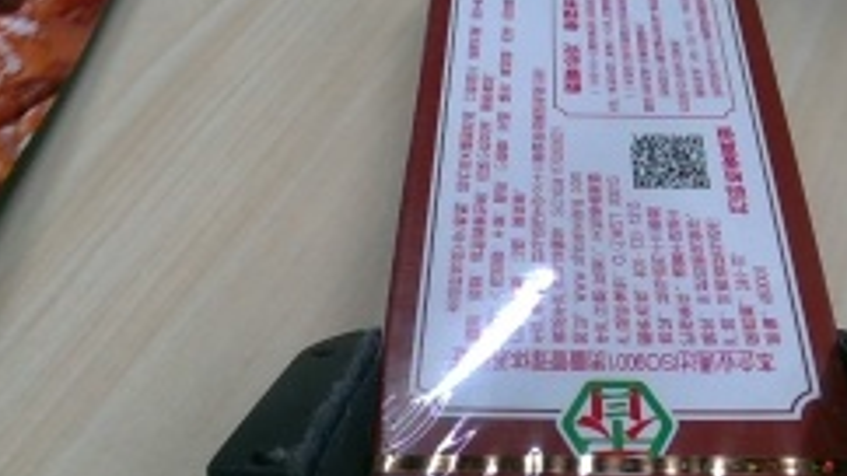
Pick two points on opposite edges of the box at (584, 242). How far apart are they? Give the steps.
Physical span ~ 4.9 cm
Edge pixels: (397, 245), (814, 240)
Apparent span = sqrt((814 - 397)**2 + (245 - 240)**2) = 417 px
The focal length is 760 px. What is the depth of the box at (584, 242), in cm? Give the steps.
Depth = focal length * physical span / apparent span = 760 * 4.9 / 417 = 8.9 cm
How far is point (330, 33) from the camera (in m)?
0.17
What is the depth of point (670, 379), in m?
0.08
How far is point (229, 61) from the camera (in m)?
0.16
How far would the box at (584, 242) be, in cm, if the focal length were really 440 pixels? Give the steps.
Depth = focal length * physical span / apparent span = 440 * 4.9 / 417 = 5.2 cm
